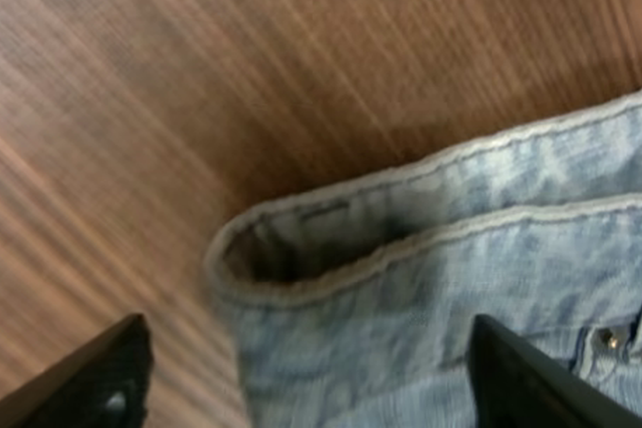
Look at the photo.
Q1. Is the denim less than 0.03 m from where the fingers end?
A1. nope

